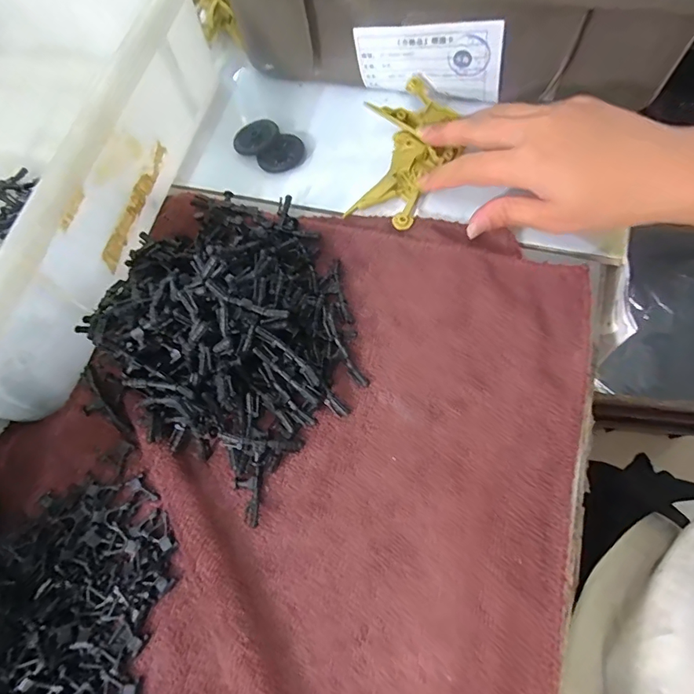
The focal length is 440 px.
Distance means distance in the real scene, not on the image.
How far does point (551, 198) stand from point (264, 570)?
0.878 feet

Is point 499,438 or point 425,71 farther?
point 425,71

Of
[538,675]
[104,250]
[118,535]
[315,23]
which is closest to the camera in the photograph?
[538,675]

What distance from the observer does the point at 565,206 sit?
25.7 cm

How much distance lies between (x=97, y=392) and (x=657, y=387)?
0.935m

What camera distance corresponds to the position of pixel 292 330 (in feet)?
0.909

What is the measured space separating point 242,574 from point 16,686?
0.118 m

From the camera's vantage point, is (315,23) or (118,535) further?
(315,23)

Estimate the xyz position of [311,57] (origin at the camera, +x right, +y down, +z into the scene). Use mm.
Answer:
(-28, -230, 353)

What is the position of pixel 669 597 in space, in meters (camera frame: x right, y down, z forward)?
(0.202, 0.158, 0.279)

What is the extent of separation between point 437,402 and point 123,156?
0.262 meters

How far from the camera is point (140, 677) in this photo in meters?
0.232

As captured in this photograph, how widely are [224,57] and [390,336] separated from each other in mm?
325

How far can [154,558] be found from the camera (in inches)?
9.76

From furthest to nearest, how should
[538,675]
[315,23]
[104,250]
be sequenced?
1. [315,23]
2. [104,250]
3. [538,675]

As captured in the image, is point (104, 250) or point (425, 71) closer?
point (104, 250)

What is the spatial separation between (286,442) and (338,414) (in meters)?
0.036

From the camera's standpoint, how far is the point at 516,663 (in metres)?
0.213

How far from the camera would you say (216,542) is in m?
0.245

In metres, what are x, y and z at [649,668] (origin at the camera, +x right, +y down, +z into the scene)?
(0.178, 0.189, 0.261)

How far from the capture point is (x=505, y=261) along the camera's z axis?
11.52 inches

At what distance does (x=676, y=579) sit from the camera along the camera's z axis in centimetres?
28.2

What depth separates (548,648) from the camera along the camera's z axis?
0.218 meters
